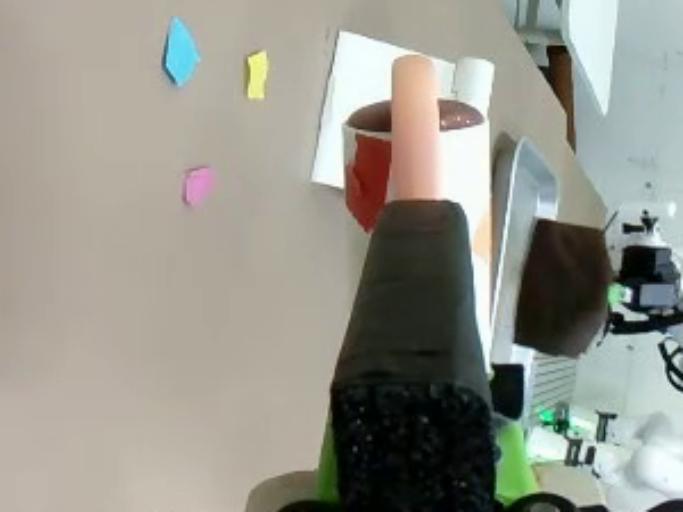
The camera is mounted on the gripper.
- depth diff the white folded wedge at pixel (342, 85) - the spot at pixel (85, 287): 18 centimeters.
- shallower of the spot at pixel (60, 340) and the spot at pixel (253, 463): The spot at pixel (60, 340).
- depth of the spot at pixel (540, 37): 155 centimeters.
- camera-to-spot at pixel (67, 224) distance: 33 centimeters.
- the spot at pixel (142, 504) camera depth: 41 centimeters.
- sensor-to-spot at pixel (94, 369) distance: 36 centimeters.
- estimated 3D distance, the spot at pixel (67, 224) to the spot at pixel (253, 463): 24 centimeters.
